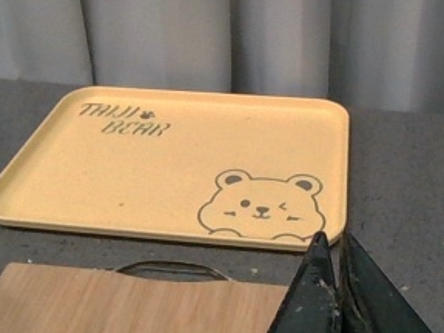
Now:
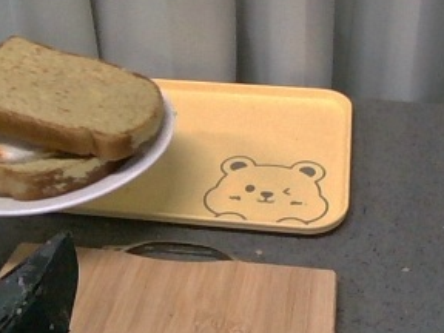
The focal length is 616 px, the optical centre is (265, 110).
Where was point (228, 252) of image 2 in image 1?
[223, 270]
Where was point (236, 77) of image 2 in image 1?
[231, 87]
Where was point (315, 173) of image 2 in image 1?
[311, 187]
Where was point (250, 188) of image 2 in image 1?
[245, 203]
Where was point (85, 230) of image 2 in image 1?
[76, 248]
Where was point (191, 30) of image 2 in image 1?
[185, 39]
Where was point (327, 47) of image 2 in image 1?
[323, 56]
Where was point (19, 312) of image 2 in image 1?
on the gripper
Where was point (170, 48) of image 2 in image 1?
[163, 58]
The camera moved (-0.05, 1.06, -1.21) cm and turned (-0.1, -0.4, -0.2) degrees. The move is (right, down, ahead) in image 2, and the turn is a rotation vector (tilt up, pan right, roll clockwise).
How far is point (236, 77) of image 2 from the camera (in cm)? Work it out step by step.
Match in image 1: (231, 87)
Lens distortion: small
Without the rotation = (231, 87) rotated by (0.1, 0.4, 0.2) degrees = (235, 86)
Shift in y = 86 − 77 = 9 px, too small to triangulate
Depth ≈ 72.8 cm
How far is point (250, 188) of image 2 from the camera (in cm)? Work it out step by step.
Match in image 1: (245, 203)
Lens distortion: small
Without the rotation = (245, 203) rotated by (0.1, 0.4, 0.2) degrees = (249, 202)
Shift in y = 202 − 188 = 14 px
Pixels from centre = 202 − 110 = 92 px
Depth = (focal length × move down − pixels from centre × move ahead) / shift = (616 × 1.06 − 92 × (-1.21)) / 14 = (652.96 − (-111.32)) / 14 = 764.28 / 14 = 54.6 cm
